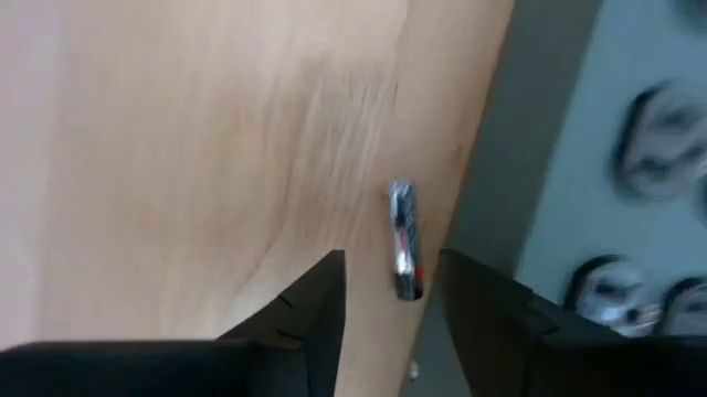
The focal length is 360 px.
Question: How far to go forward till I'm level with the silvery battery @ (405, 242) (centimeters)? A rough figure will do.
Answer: 2

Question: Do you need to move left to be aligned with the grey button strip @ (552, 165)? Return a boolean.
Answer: False

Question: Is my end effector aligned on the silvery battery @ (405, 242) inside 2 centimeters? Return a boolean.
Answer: True

